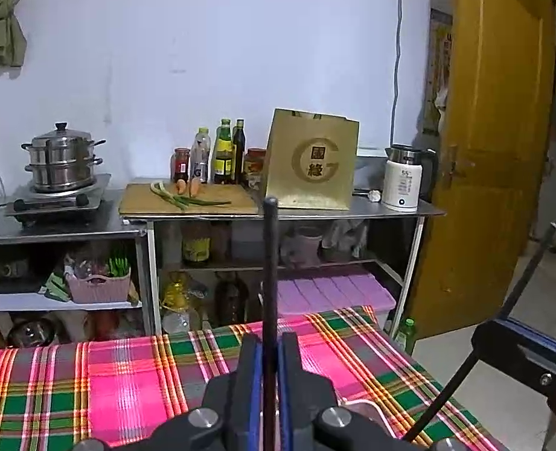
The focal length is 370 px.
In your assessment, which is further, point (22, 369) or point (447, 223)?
point (447, 223)

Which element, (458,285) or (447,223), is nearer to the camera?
(447,223)

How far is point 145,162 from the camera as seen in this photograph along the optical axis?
1.458m

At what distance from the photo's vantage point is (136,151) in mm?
1431

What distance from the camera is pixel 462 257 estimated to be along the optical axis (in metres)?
1.634

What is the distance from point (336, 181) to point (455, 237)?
2.386 feet

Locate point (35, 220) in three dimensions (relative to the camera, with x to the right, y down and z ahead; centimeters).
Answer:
(-76.8, -2.7, 100.2)

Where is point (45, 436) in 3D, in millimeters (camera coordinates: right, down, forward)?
(-296, 265, 347)

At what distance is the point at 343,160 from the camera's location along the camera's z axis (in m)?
1.207

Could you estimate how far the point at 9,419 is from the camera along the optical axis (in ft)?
1.157

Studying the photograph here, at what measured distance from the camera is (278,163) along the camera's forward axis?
46.29 inches

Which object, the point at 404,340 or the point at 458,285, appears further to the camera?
the point at 458,285

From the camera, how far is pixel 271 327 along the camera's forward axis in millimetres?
109

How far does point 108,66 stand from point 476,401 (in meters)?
2.114

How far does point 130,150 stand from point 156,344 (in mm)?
1076

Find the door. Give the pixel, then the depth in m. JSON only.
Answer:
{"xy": [493, 135], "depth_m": 1.460}

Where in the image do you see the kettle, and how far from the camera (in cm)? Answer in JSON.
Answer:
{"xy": [402, 187], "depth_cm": 131.3}

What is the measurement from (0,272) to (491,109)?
209.2cm

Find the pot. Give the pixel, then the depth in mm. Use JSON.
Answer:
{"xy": [64, 157], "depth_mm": 1066}

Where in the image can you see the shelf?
[188, 220]

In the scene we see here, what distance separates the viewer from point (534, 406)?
1.297 meters

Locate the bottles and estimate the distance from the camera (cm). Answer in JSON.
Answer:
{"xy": [224, 156], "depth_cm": 149.5}
